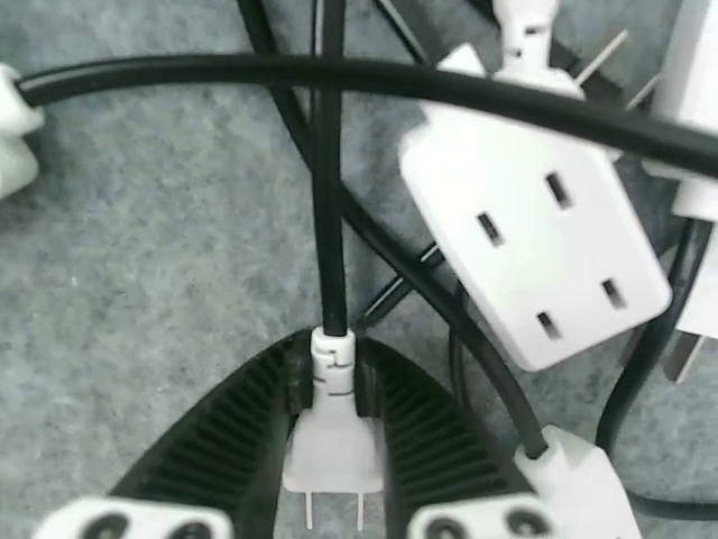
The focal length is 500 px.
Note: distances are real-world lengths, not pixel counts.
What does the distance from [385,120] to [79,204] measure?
0.222ft

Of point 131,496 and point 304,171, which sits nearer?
point 131,496

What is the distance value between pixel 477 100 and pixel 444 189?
0.016 meters

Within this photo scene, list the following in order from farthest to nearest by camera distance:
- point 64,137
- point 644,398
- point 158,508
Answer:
point 644,398 > point 64,137 > point 158,508

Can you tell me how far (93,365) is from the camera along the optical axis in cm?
11.8

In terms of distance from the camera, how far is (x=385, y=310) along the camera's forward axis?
0.400ft

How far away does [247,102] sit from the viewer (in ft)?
0.347

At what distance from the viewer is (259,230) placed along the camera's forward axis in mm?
114

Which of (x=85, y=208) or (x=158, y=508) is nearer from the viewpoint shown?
(x=158, y=508)

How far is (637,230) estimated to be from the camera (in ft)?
0.278

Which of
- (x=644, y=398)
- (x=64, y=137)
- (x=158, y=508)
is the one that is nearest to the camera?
(x=158, y=508)

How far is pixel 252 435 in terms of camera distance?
0.303ft

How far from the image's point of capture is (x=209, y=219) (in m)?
0.112

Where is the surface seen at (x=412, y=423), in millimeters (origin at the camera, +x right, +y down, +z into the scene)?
(8, 29, 96)

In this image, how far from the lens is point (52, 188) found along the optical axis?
0.106m

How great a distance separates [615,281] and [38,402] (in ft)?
0.419

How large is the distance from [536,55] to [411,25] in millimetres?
27

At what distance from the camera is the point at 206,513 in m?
0.074

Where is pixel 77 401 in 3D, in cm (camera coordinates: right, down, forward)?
(-6.9, 3.1, 12.0)

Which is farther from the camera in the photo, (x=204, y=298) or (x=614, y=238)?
(x=204, y=298)

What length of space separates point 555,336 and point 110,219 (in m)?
0.094

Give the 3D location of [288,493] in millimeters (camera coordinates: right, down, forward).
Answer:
(-22, 60, 135)

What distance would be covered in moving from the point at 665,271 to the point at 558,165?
0.227 ft
